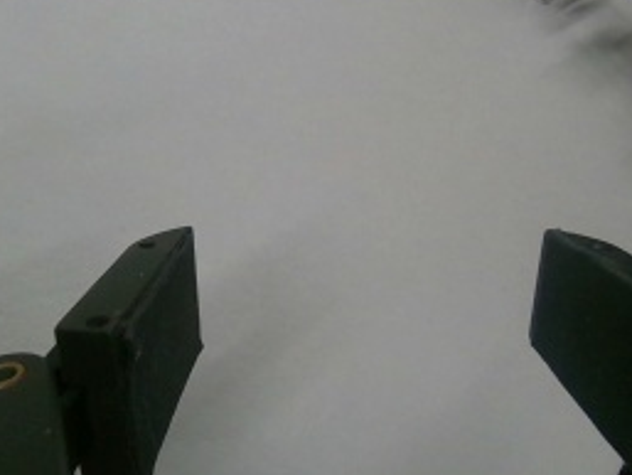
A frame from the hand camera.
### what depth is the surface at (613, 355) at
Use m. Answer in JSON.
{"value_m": 0.084}

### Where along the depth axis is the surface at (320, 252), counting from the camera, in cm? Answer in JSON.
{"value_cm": 17.9}

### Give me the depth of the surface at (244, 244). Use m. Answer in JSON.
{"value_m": 0.169}

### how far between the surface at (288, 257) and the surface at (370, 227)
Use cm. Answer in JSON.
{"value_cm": 3.6}

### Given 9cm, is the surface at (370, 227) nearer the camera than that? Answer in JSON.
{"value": false}

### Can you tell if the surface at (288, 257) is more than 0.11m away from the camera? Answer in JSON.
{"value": true}

